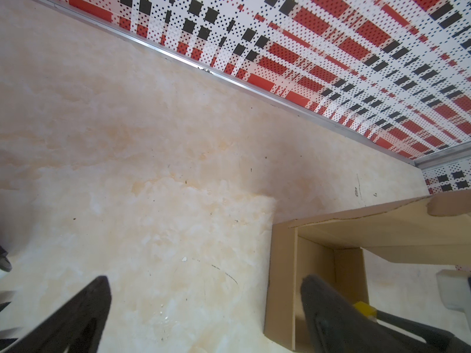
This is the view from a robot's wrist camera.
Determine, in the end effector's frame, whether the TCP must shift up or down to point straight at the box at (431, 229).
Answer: Shift down.
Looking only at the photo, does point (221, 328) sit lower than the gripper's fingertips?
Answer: Yes.
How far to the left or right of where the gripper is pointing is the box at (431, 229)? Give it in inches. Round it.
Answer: 9 inches to the right, roughly.
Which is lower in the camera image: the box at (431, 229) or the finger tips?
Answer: In the camera image, the finger tips appear lower than the box at (431, 229).
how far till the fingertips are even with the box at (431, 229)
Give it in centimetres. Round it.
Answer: That'd be 9 centimetres.
